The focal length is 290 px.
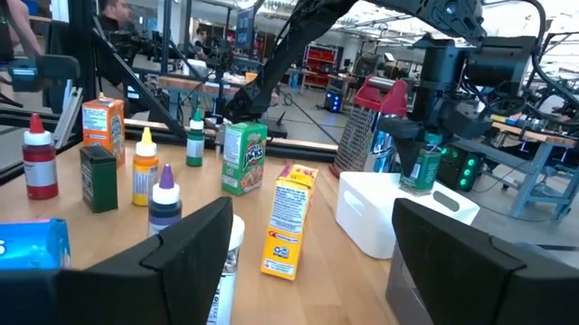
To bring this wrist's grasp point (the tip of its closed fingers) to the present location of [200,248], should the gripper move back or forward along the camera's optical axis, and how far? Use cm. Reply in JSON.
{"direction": "back", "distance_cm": 3.2}

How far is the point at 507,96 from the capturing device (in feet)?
1.329

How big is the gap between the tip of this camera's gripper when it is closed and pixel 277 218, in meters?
0.223

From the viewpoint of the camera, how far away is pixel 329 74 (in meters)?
4.743

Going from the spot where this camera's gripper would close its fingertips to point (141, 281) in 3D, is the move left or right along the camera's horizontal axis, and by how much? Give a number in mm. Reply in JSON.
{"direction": "left", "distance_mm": 37}

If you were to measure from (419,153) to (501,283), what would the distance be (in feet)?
1.517

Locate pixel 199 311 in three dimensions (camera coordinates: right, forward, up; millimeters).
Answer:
(-24, 79, -40)

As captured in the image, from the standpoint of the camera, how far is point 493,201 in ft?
10.415

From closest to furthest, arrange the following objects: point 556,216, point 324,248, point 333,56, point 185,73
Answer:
point 324,248 < point 185,73 < point 556,216 < point 333,56

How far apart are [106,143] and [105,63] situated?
0.285 metres

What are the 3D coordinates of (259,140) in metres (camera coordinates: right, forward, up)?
(-0.052, 0.534, 0.038)

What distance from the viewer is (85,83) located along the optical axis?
0.646m

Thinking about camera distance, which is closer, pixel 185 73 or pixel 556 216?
pixel 185 73

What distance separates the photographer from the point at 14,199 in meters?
0.405

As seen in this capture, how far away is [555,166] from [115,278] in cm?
382.0

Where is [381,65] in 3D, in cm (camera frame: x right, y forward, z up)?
(147.1, 461.8, 151.4)

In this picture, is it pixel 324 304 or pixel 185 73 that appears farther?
pixel 185 73

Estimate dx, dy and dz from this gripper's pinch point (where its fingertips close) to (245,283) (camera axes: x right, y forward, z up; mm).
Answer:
(-58, 222, -119)

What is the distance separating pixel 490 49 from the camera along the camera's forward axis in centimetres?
41.0

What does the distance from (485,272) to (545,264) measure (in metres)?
0.011

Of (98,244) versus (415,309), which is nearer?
(415,309)

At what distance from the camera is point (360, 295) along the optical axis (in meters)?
0.346

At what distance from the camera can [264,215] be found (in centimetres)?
48.1

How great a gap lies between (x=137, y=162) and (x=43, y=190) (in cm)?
13.5

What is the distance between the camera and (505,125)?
298.9 centimetres

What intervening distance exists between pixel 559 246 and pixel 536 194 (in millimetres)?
692

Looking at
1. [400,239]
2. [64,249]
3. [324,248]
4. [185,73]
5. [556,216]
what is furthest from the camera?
[556,216]
